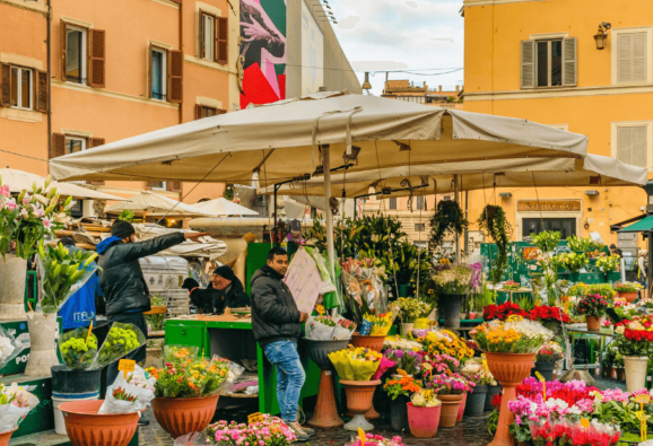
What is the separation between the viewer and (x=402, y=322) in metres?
9.10

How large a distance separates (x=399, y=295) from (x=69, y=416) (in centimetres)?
591

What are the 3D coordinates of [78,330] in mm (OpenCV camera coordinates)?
(-1345, 578, 4916)

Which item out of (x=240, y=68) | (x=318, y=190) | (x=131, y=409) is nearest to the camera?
(x=131, y=409)

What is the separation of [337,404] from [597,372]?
4.03 metres

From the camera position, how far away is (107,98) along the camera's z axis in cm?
2262

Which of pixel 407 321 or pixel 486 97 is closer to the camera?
pixel 407 321

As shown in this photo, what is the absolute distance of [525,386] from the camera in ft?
24.3

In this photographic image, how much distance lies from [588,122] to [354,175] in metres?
20.4

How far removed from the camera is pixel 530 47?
30335 millimetres

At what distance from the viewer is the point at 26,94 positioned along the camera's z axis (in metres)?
20.4

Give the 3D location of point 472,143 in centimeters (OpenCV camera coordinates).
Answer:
(143, -77, 846)

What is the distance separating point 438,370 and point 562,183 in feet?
15.0

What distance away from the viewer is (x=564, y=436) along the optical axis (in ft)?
22.0

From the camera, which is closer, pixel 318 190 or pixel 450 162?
pixel 450 162

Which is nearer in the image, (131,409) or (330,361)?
(131,409)

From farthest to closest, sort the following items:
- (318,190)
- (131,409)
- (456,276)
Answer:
(318,190), (456,276), (131,409)

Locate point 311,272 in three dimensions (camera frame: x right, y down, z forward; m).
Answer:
(-0.13, 0.42, 7.64)

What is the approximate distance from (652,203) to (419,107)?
16848 millimetres

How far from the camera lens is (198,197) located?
86.0 feet

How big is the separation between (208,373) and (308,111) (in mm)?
2576

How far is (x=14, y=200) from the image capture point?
16.1 feet

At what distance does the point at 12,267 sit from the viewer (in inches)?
199
